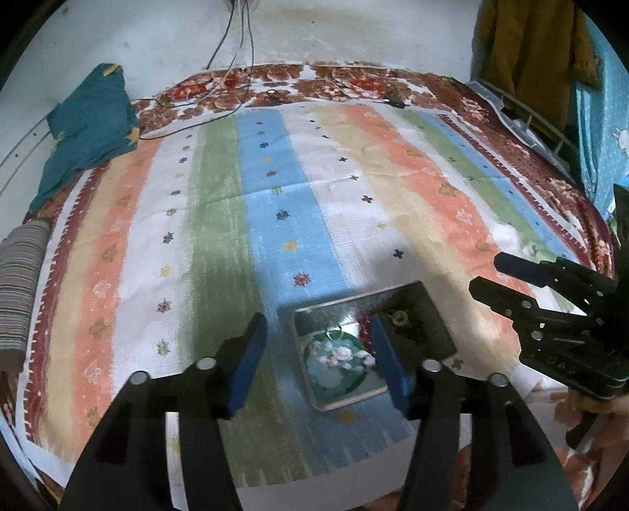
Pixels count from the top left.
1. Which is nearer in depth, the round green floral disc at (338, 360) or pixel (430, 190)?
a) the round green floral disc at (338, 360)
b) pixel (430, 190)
a) the round green floral disc at (338, 360)
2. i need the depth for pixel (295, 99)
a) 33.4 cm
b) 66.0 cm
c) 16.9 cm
b) 66.0 cm
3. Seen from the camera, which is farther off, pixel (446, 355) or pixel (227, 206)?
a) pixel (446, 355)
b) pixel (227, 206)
b) pixel (227, 206)
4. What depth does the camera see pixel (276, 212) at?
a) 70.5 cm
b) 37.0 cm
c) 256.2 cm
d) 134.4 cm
b) 37.0 cm
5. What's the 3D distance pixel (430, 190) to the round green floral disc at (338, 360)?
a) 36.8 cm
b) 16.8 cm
a) 36.8 cm
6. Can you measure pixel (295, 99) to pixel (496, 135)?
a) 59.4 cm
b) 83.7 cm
b) 83.7 cm
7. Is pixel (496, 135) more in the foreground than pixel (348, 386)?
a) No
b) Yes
a) No
